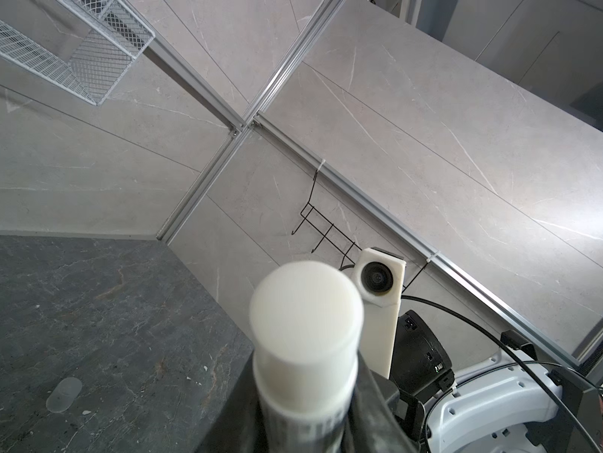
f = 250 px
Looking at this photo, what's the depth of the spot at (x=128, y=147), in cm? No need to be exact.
Estimated at 56 cm.

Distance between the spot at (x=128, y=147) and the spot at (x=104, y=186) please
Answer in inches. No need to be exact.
About 4 in.

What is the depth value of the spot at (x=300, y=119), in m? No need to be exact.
It's about 0.77 m away.

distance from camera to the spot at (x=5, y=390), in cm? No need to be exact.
It's 31 cm away.

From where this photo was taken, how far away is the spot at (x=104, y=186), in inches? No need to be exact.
23 in or so.

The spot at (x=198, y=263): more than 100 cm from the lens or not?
no

